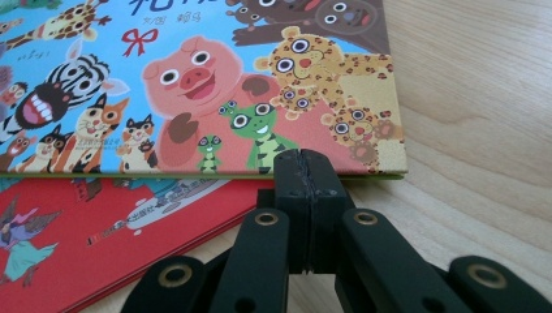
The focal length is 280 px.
By my estimate, point (x=412, y=181) is 11.9 centimetres from the camera.
Measured from the camera, point (x=320, y=296) is 10.4 centimetres away.
The vector from point (x=540, y=78) to point (x=320, y=296) has a length of 13.9 centimetres.
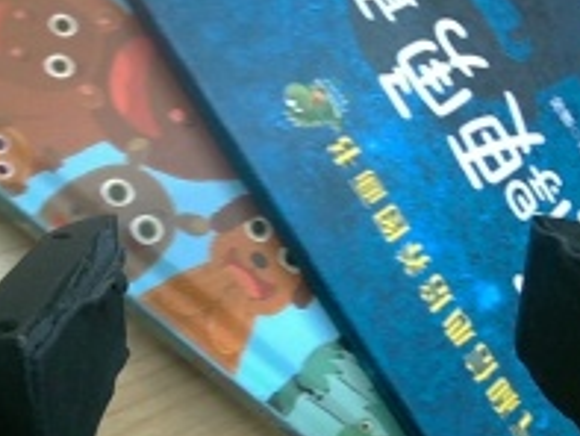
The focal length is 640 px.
By my estimate, point (x=487, y=30) is 17.9 centimetres from the camera.
Measured from the camera, point (x=222, y=86) is 14.2 centimetres away.
The vector from point (x=48, y=419) to point (x=354, y=42) has a length of 11.7 centimetres.
